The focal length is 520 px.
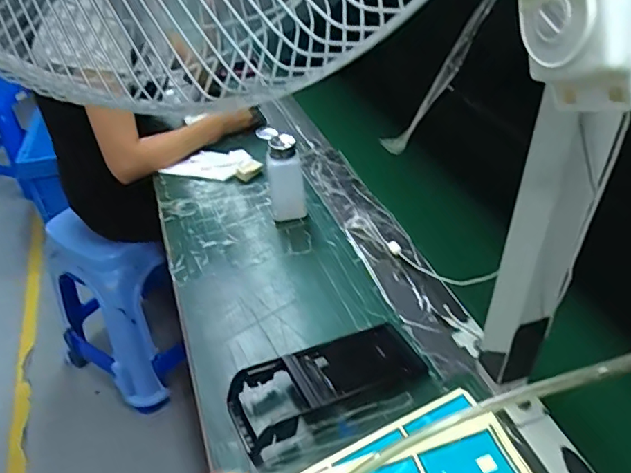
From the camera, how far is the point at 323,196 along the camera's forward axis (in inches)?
36.09

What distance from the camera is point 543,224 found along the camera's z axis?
0.443 meters

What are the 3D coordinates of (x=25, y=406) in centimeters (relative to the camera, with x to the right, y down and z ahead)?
(-80.9, 47.3, 144.9)

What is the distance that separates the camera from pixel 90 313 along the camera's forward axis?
157.4 centimetres

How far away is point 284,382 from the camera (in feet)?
1.964

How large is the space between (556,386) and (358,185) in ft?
2.043

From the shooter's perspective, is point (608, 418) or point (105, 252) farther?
point (105, 252)

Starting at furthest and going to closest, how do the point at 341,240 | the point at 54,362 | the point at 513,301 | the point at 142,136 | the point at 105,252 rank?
the point at 54,362 > the point at 105,252 > the point at 142,136 > the point at 341,240 > the point at 513,301

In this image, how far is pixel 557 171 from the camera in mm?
407

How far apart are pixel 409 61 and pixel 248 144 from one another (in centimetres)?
36.1

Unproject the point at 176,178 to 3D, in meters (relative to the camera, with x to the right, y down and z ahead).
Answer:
(-0.262, -0.110, 0.981)

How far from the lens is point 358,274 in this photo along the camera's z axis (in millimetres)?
744

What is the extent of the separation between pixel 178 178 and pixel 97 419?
857 millimetres

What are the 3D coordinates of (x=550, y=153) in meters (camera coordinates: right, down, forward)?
(0.180, -0.063, 0.403)

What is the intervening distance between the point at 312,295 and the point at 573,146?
1.331ft

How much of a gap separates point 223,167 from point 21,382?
101.2 centimetres

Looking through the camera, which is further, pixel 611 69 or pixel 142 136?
pixel 142 136

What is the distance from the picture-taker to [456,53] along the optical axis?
0.456 meters

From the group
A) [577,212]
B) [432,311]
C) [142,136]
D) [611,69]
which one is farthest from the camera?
[142,136]

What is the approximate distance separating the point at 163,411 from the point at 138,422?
79mm

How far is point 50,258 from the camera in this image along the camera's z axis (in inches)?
50.95

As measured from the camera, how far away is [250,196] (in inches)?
36.25

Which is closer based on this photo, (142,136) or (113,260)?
(142,136)
